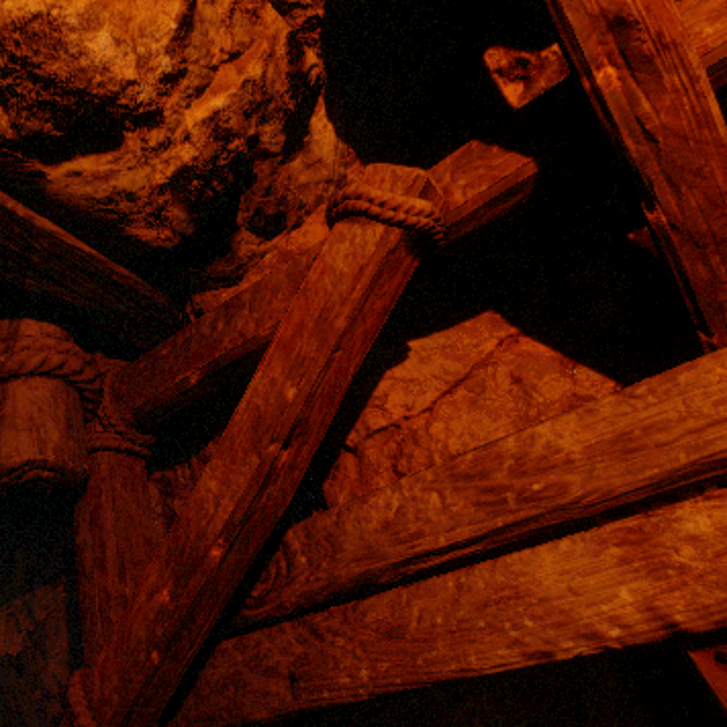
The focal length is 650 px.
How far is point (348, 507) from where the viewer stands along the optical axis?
1.79m

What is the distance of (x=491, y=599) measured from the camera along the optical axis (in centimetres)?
152

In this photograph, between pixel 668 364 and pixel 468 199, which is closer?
pixel 468 199

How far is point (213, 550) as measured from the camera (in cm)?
154

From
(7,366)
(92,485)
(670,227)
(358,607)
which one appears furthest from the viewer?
(92,485)

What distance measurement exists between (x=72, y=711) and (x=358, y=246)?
55.0 inches

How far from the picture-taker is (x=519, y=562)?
5.01 feet

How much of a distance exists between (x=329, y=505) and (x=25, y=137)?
1345 millimetres

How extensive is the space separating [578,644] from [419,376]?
3.09ft

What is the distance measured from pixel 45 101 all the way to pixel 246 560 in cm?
123

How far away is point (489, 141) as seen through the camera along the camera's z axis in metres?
1.75

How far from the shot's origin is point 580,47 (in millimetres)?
1419

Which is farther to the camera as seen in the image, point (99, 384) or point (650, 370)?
point (99, 384)

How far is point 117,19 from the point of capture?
155cm

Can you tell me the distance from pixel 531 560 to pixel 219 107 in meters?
1.39

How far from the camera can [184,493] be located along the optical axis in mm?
2484

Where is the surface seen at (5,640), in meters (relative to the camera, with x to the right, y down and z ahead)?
(-1.56, 1.21, 2.51)

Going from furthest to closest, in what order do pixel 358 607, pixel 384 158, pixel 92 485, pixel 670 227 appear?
pixel 384 158 → pixel 92 485 → pixel 358 607 → pixel 670 227

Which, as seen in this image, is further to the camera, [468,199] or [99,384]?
[99,384]

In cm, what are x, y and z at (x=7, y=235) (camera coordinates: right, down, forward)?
(-99, -35, 172)

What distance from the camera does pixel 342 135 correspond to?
215 centimetres

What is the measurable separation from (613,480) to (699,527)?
0.18 metres

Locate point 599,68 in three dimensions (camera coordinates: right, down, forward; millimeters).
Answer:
(425, -542, 1427)
